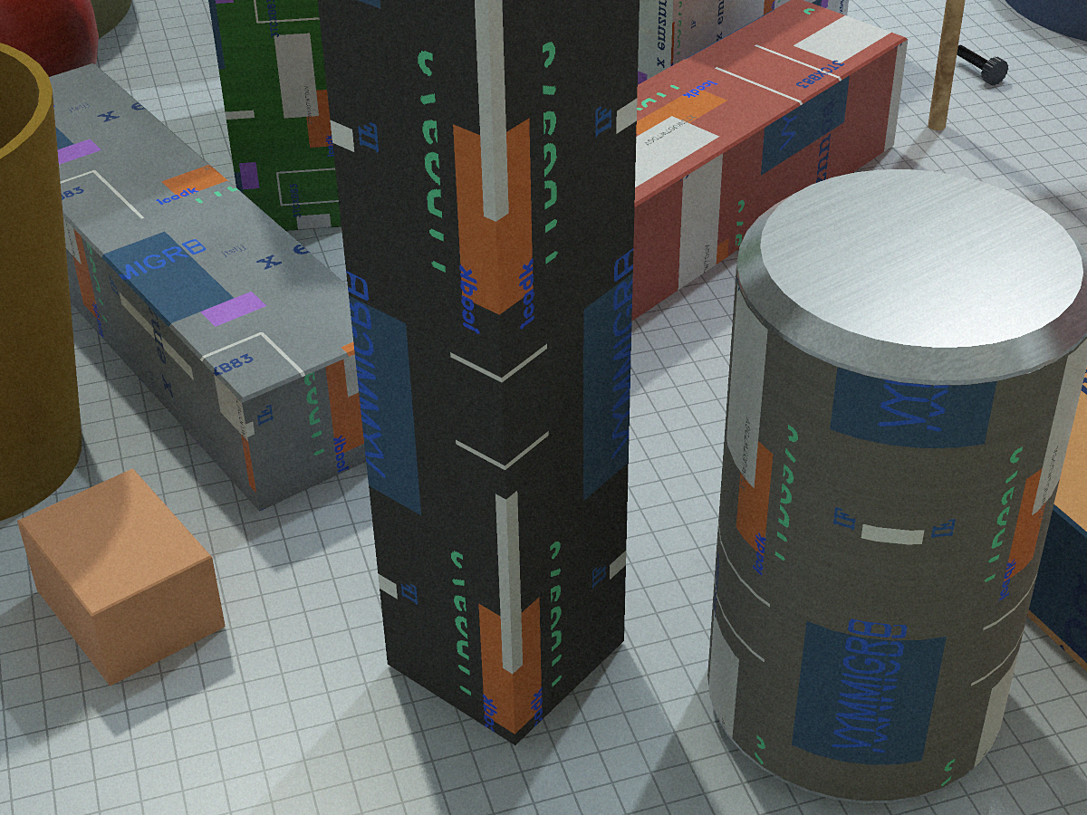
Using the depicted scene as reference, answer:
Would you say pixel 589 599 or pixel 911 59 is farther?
pixel 911 59

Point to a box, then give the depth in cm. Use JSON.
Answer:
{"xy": [205, 296], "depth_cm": 44.8}

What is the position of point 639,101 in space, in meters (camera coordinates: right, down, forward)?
(0.030, -0.094, 0.519)

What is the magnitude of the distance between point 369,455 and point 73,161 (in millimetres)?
199

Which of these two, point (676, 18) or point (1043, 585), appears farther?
point (676, 18)

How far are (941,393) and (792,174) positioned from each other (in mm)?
254

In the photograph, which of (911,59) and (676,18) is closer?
(676,18)

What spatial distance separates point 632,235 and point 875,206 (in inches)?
1.83

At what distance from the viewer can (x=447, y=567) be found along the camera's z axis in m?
0.357

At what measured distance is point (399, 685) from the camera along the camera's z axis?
15.42 inches

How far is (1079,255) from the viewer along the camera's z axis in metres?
0.308

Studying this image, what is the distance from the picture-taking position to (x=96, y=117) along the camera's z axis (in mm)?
523

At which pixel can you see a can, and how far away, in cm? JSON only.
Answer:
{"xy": [889, 474], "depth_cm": 30.2}

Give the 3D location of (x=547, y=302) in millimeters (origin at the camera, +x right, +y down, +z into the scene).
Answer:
(1, -19, 313)

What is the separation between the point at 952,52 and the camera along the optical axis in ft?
1.856

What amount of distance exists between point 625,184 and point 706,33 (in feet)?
0.888

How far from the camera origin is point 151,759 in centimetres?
37.6

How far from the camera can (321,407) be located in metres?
0.432

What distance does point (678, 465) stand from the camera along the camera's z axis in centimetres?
45.0
